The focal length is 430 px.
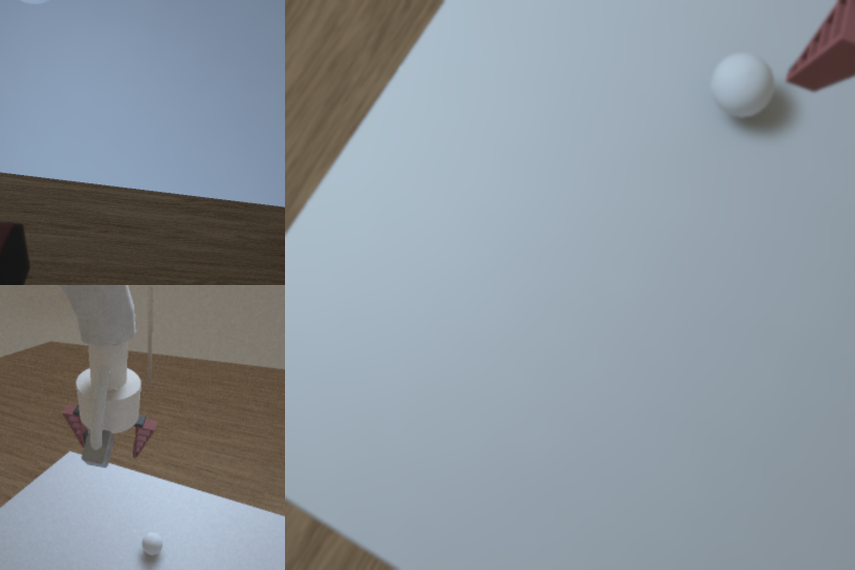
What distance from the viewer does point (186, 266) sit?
2287 mm

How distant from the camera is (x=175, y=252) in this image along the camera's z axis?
2.192m

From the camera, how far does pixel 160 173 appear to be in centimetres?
44.8

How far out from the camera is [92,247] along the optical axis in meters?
2.114

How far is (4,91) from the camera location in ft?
1.202

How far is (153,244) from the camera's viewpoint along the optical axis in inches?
84.09
